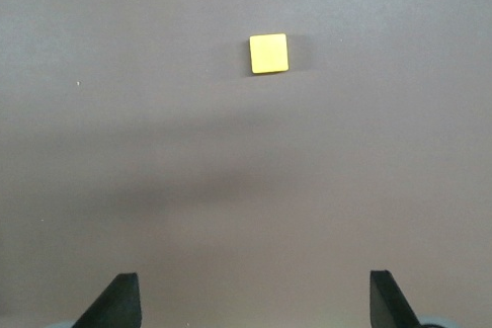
the yellow block at pixel column 268, row 48 depth value:
54.4cm
the yellow block at pixel column 268, row 48 vertical offset from gripper line, tool frame:
up 13.5cm
